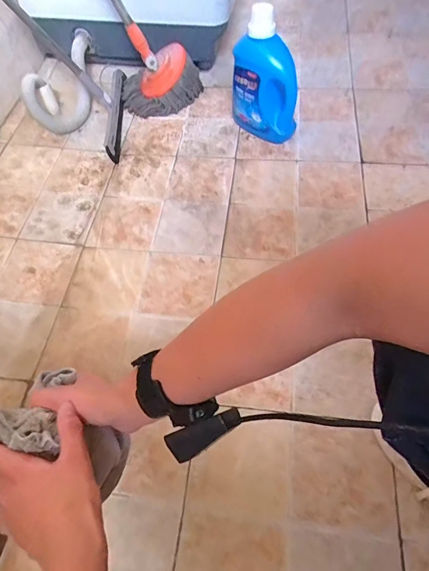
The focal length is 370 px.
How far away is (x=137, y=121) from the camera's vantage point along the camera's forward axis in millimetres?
1002

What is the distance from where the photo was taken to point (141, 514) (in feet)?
1.788

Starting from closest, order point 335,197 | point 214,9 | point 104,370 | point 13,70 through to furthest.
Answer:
point 104,370 → point 335,197 → point 214,9 → point 13,70

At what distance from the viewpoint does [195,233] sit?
2.642 feet

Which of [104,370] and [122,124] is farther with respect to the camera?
[122,124]

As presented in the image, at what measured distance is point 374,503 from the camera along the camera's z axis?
52.7cm

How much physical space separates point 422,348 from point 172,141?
887mm

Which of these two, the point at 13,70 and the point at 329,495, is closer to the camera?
the point at 329,495

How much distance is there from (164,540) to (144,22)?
118.6cm

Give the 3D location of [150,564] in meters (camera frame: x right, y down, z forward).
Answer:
(-0.088, 0.380, 0.510)

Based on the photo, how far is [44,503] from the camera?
316mm

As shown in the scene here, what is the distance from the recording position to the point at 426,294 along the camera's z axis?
0.622ft

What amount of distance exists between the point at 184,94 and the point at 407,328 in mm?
987

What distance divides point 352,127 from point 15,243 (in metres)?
0.859

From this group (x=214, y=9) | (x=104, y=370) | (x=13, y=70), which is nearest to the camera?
(x=104, y=370)

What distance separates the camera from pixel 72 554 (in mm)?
289

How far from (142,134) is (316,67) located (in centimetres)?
54.7

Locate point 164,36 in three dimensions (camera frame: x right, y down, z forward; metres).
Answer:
(-0.139, -0.687, 1.033)

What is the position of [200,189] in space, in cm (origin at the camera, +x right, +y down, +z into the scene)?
(-3.3, -22.3, 87.0)

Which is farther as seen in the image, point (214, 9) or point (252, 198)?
point (214, 9)

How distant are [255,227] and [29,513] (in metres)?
0.635

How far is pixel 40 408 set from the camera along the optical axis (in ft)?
1.288

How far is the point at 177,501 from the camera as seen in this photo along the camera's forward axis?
0.550 meters
